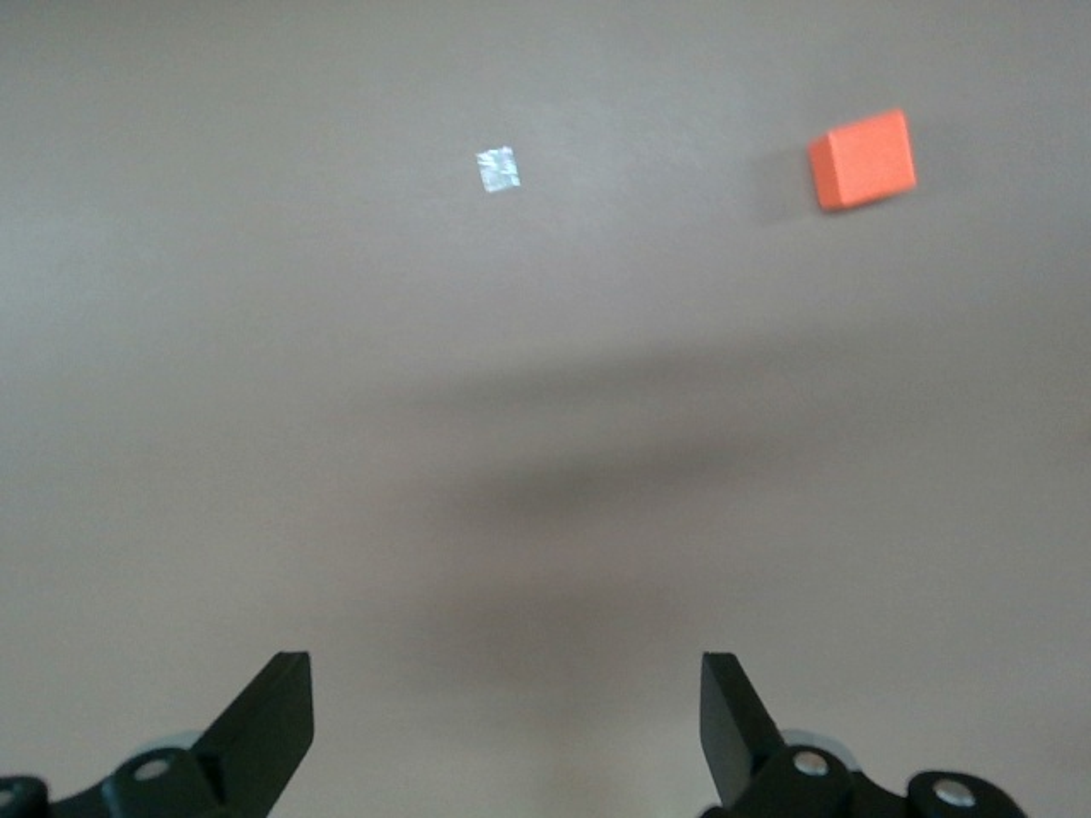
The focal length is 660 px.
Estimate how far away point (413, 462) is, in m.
0.560
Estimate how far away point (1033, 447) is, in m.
0.524
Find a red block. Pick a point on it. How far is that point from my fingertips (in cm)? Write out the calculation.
Where the fingertips would meet: pixel (509, 666), depth ≈ 16.4 cm
Red block: pixel (861, 162), depth ≈ 43.8 cm
Forward = object depth - fingertip depth = 43.8 - 16.4 = 27.4 cm
Right of the fingertips ≈ 21.8 cm
Down from the fingertips ≈ -23.2 cm
Total distance = √(forward² + right² + down²) = √(27.4² + 21.8² + (-23.2)²) = 42.0 cm
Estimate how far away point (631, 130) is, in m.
0.483
